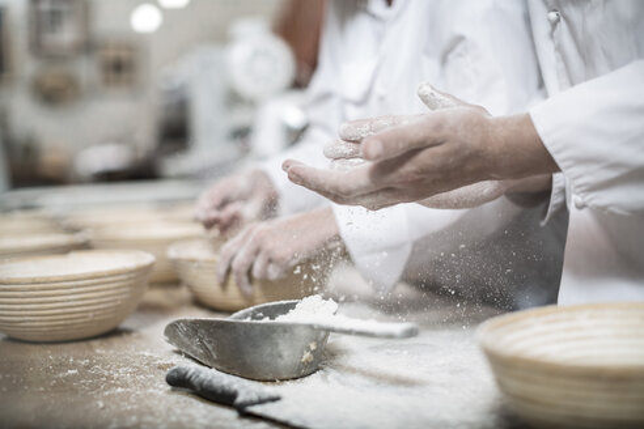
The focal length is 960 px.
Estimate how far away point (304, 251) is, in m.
1.079
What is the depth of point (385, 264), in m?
1.134
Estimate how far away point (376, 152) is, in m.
0.799
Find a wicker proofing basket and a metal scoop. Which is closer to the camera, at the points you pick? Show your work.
Wicker proofing basket: at (228, 293), depth: about 112.4 cm
Metal scoop: at (271, 339), depth: about 88.1 cm
Depths: 88.1 < 112.4
Closer to the camera: metal scoop
